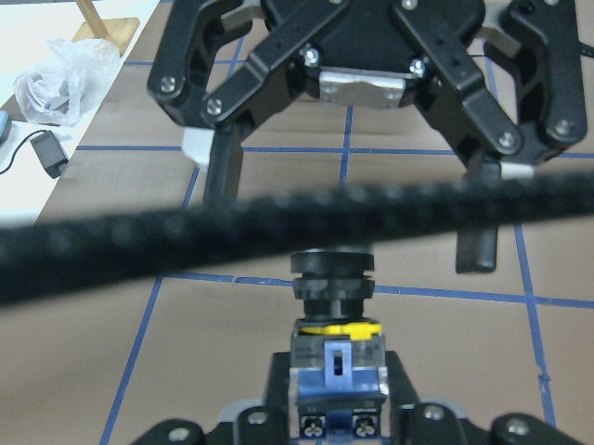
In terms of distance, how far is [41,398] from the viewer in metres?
0.517

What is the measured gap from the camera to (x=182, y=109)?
155mm

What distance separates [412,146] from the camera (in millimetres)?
676

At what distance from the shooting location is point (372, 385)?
0.127 m

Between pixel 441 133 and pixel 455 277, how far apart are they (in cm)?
42.1

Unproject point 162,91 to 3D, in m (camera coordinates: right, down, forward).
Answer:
(-0.048, -0.047, 0.153)

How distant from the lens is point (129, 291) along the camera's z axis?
0.587 m

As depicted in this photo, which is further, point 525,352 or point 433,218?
point 525,352

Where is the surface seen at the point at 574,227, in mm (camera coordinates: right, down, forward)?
(362, 4, 566)

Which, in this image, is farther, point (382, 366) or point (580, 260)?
point (580, 260)

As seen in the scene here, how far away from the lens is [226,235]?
0.375 ft

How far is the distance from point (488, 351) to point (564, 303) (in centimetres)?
11.5

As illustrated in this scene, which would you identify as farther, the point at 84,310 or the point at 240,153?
the point at 84,310

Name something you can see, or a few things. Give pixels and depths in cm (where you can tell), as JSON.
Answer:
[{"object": "black cable", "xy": [277, 232]}, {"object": "button", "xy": [333, 311], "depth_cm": 13.9}]

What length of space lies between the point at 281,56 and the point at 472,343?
1.478 feet

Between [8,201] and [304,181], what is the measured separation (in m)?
0.541

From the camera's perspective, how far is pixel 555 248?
552mm

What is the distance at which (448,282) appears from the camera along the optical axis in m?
0.543
